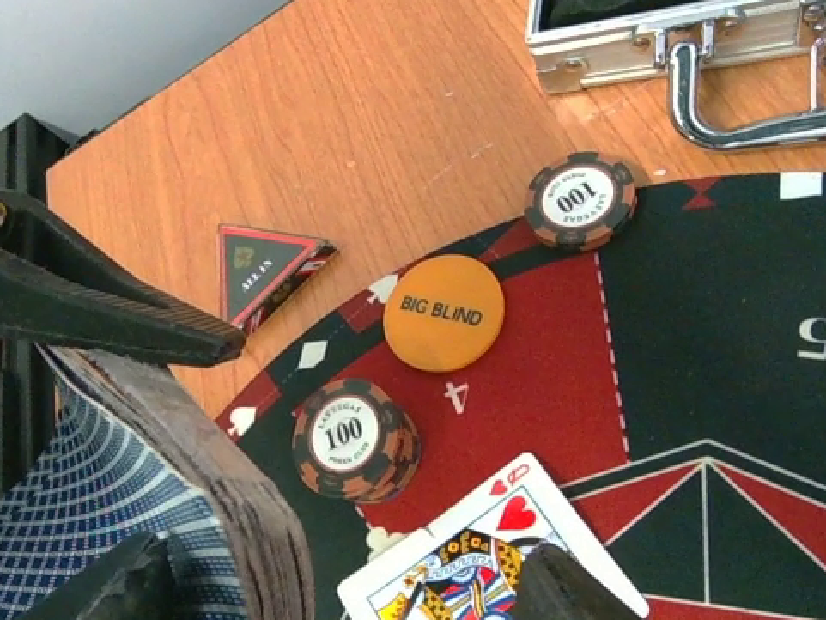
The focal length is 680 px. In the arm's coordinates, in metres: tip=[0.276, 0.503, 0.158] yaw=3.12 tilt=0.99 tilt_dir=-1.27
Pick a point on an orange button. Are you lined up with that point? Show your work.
Orange button: at (443, 310)
Where the gripper would land if it went straight down: (551, 610)
Offset right in the picture ≈ -0.026 m
Offset up in the picture ≈ 0.109 m
Picture right, in the arm's axes = (cos(yaw), sin(yaw)) = (cos(3.12), sin(3.12)) = (-1.000, 0.022)
Picture up, in the arm's axes = (-sin(yaw), cos(yaw)) = (-0.022, -1.000)
Move = offset right × picture right + offset up × picture up = -0.026 × (-1.000, 0.022) + 0.109 × (-0.022, -1.000) = (0.024, -0.110) m
Target = tip + move = (0.276, 0.503) + (0.024, -0.110) = (0.300, 0.393) m
Length of the move = √(0.024² + (-0.110)²) = 0.113 m
Lined up (within 0.02 m)? 0.113 ≥ 0.02, so no
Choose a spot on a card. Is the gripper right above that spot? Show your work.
Card: at (430, 605)
Where the gripper would land if it went straight down: (551, 610)
Offset right in the picture ≈ -0.040 m
Offset up in the picture ≈ 0.002 m
Picture right, in the arm's axes = (cos(yaw), sin(yaw)) = (cos(3.12), sin(3.12)) = (-1.000, 0.022)
Picture up, in the arm's axes = (-sin(yaw), cos(yaw)) = (-0.022, -1.000)
Move = offset right × picture right + offset up × picture up = -0.040 × (-1.000, 0.022) + 0.002 × (-0.022, -1.000) = (0.040, -0.003) m
Target = tip + move = (0.276, 0.503) + (0.040, -0.003) = (0.316, 0.500) m
Length of the move = √(0.040² + (-0.003)²) = 0.040 m
Lined up (within 0.02 m)? 0.040 ≥ 0.02, so no
